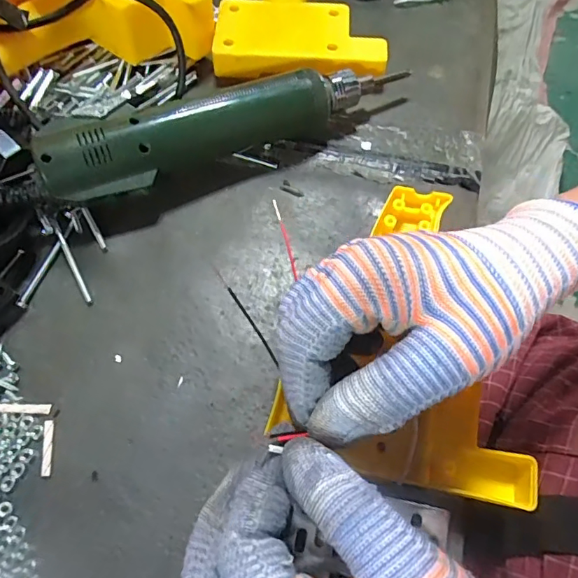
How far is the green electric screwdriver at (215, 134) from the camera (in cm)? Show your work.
Edges: (32, 155), (409, 75)
Physical span across the view ≈ 25.0 cm
Apparent span = √((409 − 32)² + (155 − 75)²) = 385 px
Focal length ≈ 480 px
Distance = focal length × physical span ÷ apparent span = 480 × 25.0 ÷ 385 = 31.2 cm
